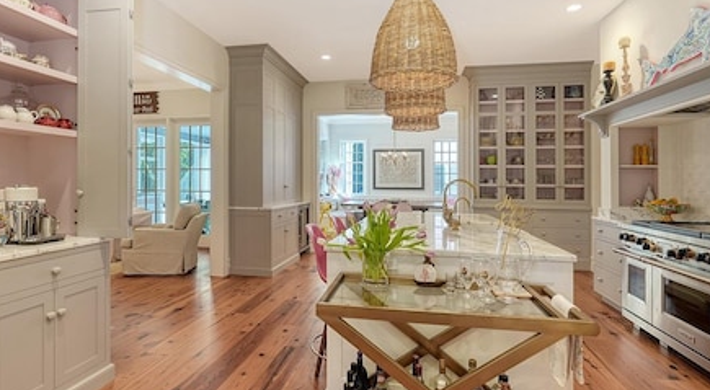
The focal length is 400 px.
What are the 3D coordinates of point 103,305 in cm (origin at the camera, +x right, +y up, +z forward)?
(-149, -66, 232)

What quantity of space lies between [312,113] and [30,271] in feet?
17.5

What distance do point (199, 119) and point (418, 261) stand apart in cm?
616

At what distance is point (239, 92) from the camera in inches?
204

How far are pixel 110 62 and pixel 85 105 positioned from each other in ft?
0.96

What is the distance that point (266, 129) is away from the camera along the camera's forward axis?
527cm

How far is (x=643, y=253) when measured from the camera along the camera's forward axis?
325 cm

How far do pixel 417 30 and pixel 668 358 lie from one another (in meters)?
2.86

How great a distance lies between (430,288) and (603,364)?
175 cm

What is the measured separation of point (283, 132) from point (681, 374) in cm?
494

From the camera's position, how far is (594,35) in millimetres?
4754

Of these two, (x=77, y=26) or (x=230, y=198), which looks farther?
(x=230, y=198)

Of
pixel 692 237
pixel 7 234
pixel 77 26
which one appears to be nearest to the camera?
pixel 7 234

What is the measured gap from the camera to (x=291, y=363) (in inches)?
107

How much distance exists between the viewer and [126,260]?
500cm

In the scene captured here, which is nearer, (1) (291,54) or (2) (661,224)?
(2) (661,224)

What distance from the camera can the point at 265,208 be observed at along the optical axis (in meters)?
5.16

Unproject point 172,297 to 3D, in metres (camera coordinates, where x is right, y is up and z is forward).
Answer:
(-1.92, -1.07, 4.12)

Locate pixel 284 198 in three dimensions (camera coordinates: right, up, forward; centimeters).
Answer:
(-107, -5, 595)

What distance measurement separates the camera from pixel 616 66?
4154 mm

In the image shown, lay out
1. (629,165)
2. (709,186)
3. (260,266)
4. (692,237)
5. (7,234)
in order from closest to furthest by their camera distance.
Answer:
(7,234)
(692,237)
(709,186)
(629,165)
(260,266)

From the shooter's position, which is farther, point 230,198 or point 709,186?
point 230,198

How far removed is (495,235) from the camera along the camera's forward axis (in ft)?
8.96
